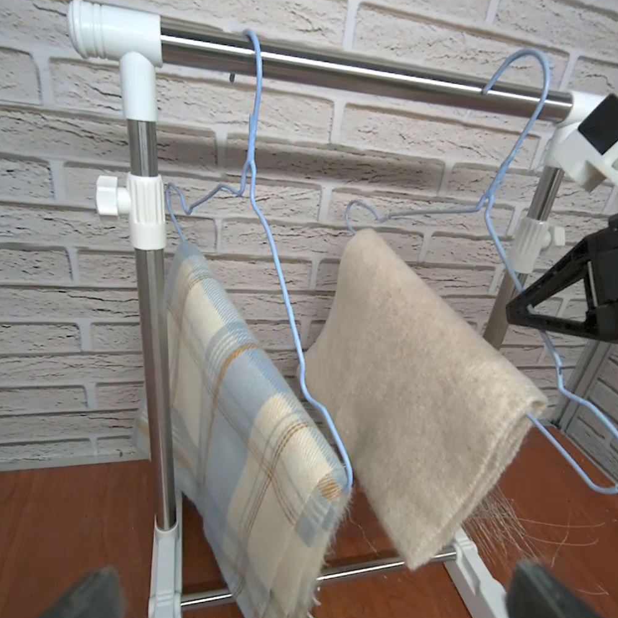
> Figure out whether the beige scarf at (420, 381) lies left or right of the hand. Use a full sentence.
To grasp the beige scarf at (420, 381), the jaws have to slide right.
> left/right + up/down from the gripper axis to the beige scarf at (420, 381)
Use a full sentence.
It's 81 millimetres right and 84 millimetres down in the gripper's frame.
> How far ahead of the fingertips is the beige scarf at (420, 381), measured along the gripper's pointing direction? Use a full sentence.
The remaining forward travel before the fingers are even with the beige scarf at (420, 381) is 218 millimetres.
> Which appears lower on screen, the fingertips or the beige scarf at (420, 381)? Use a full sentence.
The fingertips are lower in the image.
